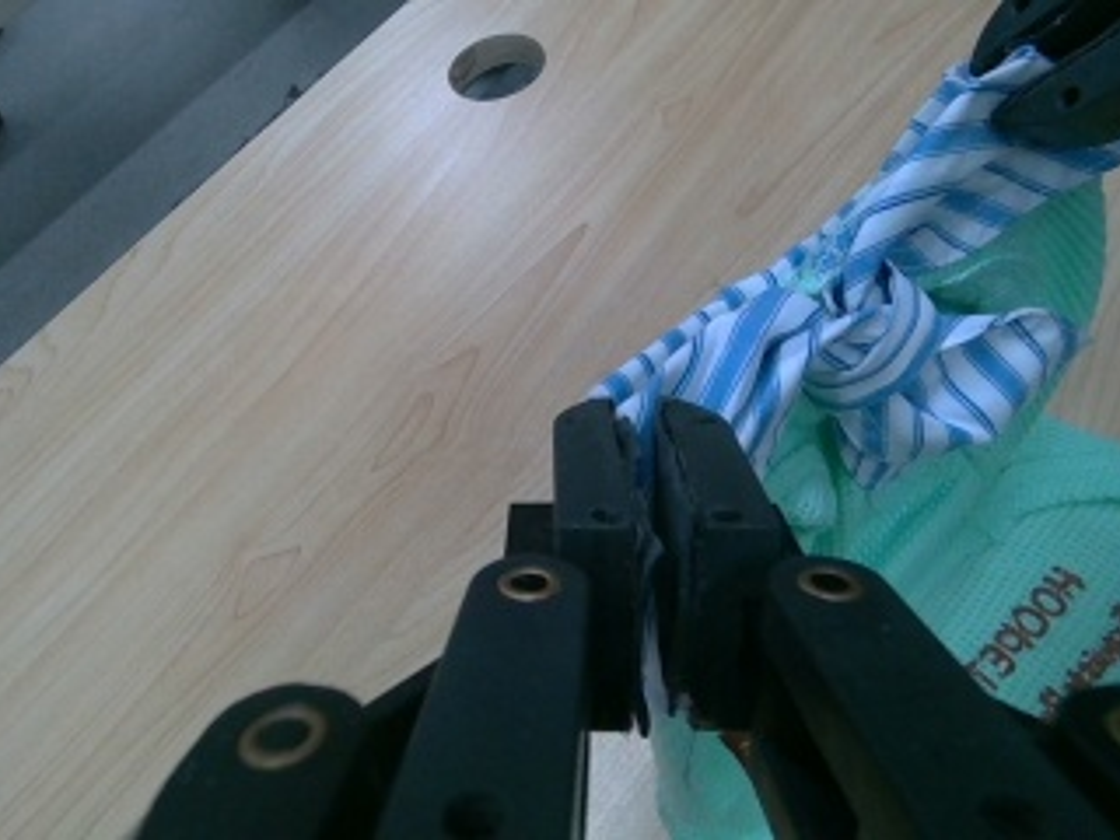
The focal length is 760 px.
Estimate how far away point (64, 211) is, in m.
1.195
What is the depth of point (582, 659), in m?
0.061
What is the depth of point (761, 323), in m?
0.097
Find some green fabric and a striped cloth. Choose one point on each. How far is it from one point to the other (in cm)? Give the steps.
Green fabric: pixel (1090, 568), depth ≈ 21.6 cm
Striped cloth: pixel (827, 330), depth ≈ 10.1 cm
Offset across the image ≈ 12.9 cm
Depth offset = 21.6 - 10.1 = 11.5 cm
Distance = sqrt(offset across the image^2 + depth offset^2) = sqrt(12.9^2 + 11.5^2) = 17.3 cm
